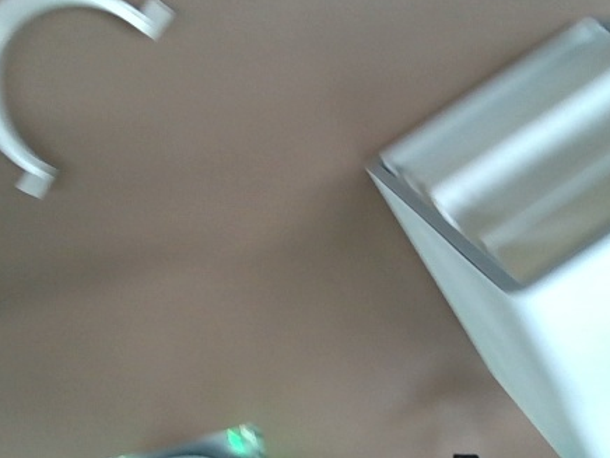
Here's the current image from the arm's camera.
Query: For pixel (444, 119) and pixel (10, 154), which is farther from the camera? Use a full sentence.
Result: Measured from the camera, the farther of pixel (444, 119) and pixel (10, 154) is pixel (444, 119).
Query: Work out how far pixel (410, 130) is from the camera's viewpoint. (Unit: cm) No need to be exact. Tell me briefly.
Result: The depth at pixel (410, 130) is 56 cm.
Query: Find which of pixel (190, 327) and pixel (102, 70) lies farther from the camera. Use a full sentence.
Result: Ranking pixel (190, 327) and pixel (102, 70) by depth, the farther comes out as pixel (190, 327).
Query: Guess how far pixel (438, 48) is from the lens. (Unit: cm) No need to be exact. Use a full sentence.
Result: In this image, the depth of pixel (438, 48) is roughly 53 cm.
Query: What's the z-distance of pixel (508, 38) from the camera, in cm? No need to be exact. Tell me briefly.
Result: Looking through the camera, pixel (508, 38) is about 55 cm away.
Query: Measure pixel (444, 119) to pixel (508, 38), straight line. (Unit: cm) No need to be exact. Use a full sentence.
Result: The direct distance between pixel (444, 119) and pixel (508, 38) works out to 10 cm.
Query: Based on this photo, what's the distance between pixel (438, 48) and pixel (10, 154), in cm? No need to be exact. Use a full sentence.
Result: Pixel (10, 154) lies at a distance from pixel (438, 48) of about 40 cm.
